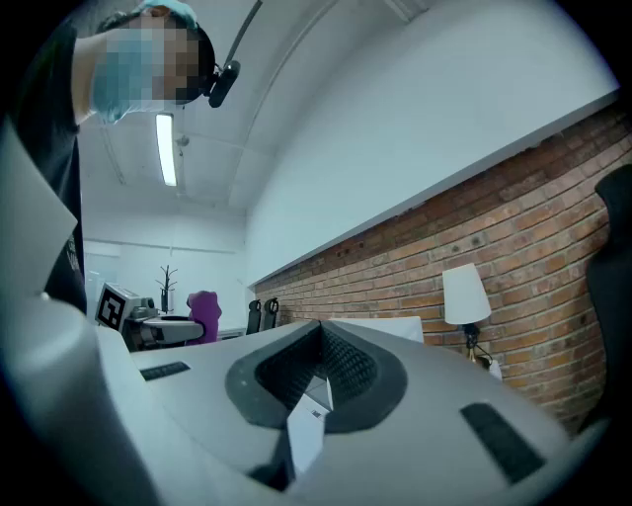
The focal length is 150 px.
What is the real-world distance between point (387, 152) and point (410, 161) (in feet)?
0.447

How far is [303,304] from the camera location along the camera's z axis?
4.264 feet

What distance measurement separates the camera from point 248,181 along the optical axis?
7.599 ft

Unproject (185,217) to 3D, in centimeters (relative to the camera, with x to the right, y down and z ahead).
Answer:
(-265.5, -60.9, 234.6)

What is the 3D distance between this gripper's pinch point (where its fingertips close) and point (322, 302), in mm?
1059

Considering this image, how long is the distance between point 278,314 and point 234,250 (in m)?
1.768

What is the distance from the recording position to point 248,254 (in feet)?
8.605

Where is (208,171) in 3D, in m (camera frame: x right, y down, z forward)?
(-1.776, -1.247, 1.929)

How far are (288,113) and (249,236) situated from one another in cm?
210.3

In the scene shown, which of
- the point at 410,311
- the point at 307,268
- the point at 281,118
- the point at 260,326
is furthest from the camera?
the point at 260,326

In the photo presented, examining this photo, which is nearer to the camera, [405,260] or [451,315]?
[451,315]

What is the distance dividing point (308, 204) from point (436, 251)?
2.901 ft

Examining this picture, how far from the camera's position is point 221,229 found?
8.972ft

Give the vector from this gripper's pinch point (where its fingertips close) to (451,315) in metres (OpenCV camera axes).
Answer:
(0.430, 0.161, 0.249)

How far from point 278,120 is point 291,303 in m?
2.147

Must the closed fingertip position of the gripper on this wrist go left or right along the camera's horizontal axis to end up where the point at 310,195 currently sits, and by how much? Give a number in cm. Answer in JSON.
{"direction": "left", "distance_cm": 5.5}

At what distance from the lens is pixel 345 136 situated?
828mm

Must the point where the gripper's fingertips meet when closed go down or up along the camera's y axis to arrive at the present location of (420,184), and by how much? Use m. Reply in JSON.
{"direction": "up", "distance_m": 0.299}

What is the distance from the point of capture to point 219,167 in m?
1.919

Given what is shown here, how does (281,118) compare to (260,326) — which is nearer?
(281,118)

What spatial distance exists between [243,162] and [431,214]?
2.431 metres

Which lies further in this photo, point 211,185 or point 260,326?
point 211,185

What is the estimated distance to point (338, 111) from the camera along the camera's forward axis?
0.899 m

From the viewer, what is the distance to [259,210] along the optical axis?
89.13 inches

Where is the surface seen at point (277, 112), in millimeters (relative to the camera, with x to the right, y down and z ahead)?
(-479, -1602, 1354)

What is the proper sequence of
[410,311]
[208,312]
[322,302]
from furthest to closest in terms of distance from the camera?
[322,302], [410,311], [208,312]

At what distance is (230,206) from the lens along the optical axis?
287.2 centimetres
